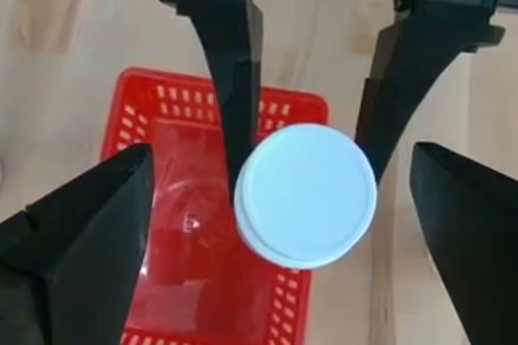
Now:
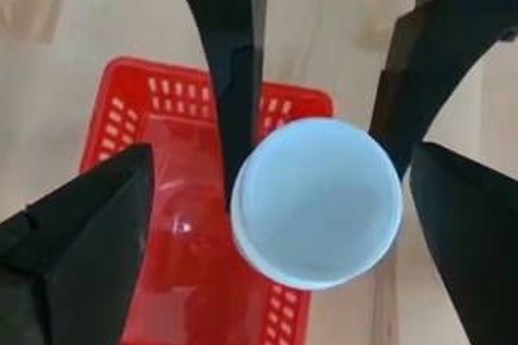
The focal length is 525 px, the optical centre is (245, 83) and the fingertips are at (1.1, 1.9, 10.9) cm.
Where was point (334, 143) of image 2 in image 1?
[321, 148]
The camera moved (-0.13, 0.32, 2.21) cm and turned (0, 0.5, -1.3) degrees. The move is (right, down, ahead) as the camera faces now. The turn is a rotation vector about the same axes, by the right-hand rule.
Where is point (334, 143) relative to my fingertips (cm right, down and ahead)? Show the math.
Match in image 1: (321, 148)
Lens distortion: small
With the camera's turn undone = (321, 148) rotated by (0, -0.5, 1.3) degrees = (315, 150)
Parallax in x = 315 - 334 = -19 px
Pixels from centre = 315 - 245 = 70 px
Depth = (focal length * move right - pixels from centre * move ahead) / parallax = (525 * (-0.13) - 70 * 2.21) / (-19) = (-68.25 - 154.7) / (-19) = -222.95 / (-19) = 11.7 cm
Right of the camera = (x - centre x) * depth / focal length = (334 - 245) * 11.7 / 525 = 2.0 cm
Down from the camera = (y - centre y) * depth / focal length = (143 - 83) * 11.7 / 525 = 1.3 cm
Offset = (right, down, depth) - fingertips = (2.0, 1.3, 11.7) - (1.1, 1.9, 10.9) = (0.9, -0.6, 0.8) cm
Between the fingers? maybe
